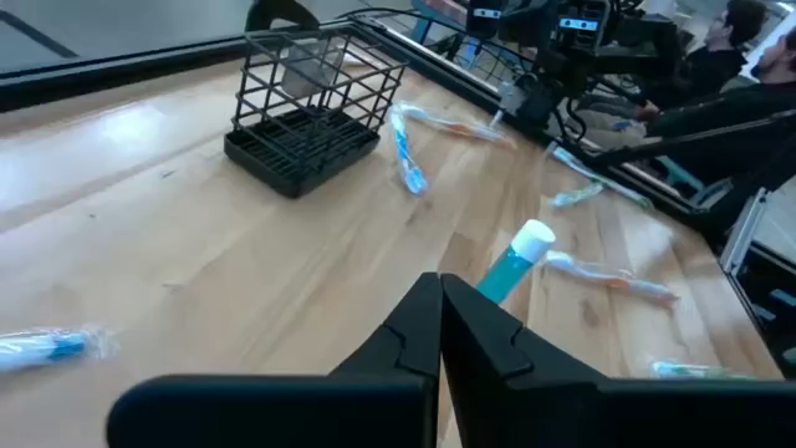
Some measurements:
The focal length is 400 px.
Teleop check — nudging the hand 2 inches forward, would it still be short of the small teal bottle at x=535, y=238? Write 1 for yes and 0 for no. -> 1
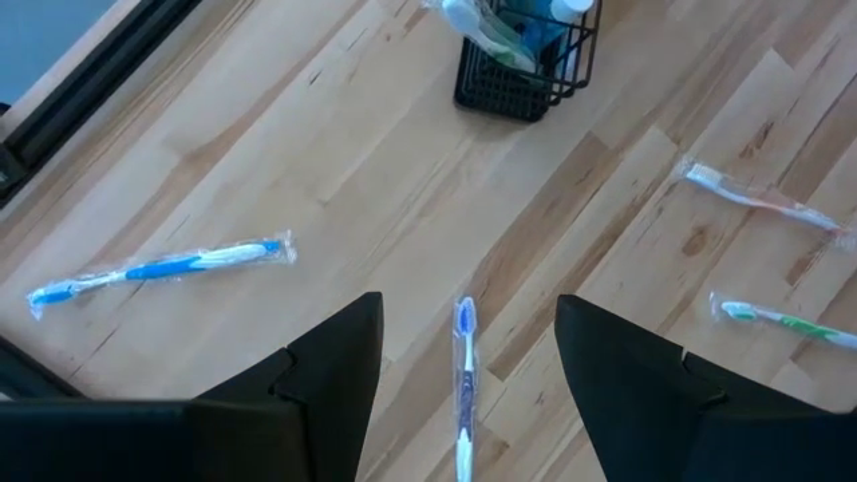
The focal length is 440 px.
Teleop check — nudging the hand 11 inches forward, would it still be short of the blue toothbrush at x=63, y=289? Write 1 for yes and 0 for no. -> 0
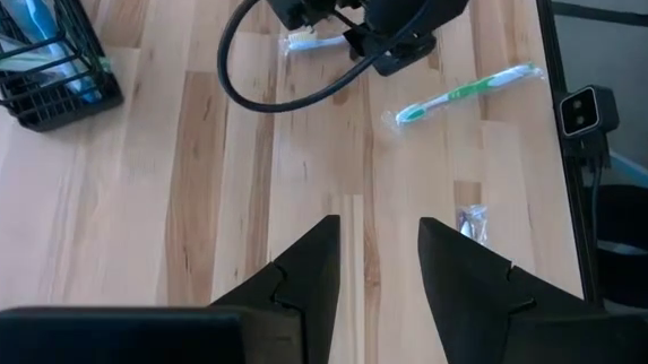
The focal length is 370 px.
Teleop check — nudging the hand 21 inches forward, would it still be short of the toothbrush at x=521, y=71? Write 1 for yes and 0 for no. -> 0
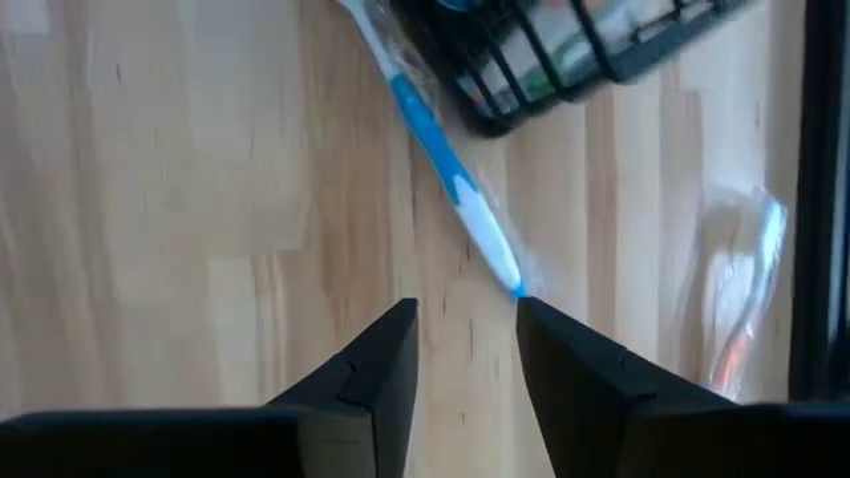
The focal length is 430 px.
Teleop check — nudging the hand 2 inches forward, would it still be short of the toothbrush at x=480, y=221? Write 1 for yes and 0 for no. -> 1
